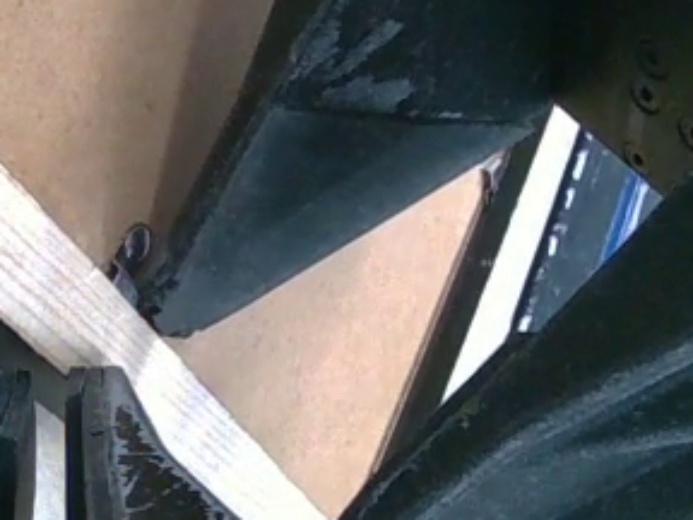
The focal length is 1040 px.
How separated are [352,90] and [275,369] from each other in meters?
0.077

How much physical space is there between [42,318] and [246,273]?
0.147ft

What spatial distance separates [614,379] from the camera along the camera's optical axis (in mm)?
113

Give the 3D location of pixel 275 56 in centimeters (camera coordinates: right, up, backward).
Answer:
(-1.0, 2.9, -14.6)

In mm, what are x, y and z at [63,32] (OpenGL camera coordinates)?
(-39, 32, -140)

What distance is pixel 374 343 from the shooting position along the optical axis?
253 mm

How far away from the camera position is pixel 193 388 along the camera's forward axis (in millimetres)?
170

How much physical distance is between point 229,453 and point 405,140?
6.2 centimetres

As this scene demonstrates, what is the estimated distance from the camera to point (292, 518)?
21.1 cm

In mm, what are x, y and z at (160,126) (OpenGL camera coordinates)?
(-30, 21, -164)

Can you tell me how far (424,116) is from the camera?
17.0cm

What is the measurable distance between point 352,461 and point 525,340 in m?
0.139

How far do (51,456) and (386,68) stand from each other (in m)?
0.080

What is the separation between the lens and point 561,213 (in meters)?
0.401

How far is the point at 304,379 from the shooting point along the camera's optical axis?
0.739ft

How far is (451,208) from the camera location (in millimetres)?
281

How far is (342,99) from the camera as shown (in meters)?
0.155

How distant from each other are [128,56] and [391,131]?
4.3 cm
